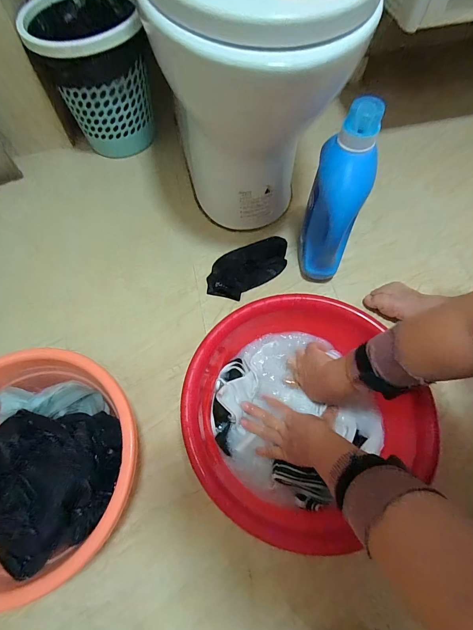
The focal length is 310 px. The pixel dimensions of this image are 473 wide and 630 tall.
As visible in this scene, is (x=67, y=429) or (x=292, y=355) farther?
(x=292, y=355)

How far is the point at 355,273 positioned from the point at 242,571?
61.6cm

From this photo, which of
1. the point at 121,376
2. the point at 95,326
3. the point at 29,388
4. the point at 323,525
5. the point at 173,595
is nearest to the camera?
the point at 323,525

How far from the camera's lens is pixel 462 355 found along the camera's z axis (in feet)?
1.08

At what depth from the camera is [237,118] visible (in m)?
0.50

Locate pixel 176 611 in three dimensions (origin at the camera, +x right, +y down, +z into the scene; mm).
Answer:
(-92, 452, 437)

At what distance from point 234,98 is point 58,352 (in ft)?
1.56

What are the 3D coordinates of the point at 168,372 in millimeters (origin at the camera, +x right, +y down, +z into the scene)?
(-140, 120, 606)

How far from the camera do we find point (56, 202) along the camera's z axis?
80.4cm

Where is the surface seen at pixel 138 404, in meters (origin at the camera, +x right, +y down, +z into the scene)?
(-0.189, 0.173, 0.566)

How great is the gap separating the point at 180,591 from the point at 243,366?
1.203 feet

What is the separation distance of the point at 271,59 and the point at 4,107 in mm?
710

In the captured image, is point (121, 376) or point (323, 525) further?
point (121, 376)

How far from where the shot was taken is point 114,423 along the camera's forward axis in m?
0.47

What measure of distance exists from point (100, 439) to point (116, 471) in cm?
5.3

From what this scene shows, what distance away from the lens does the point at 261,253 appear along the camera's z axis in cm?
72.0

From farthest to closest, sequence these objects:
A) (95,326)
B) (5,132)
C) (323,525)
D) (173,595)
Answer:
(5,132) > (95,326) > (173,595) > (323,525)

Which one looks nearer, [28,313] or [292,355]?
[292,355]

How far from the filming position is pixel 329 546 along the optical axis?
382mm

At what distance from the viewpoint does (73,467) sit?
0.43 meters

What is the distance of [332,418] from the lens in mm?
526

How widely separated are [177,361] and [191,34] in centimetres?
50.1

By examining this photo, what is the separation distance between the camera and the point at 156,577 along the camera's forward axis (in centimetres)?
45.4
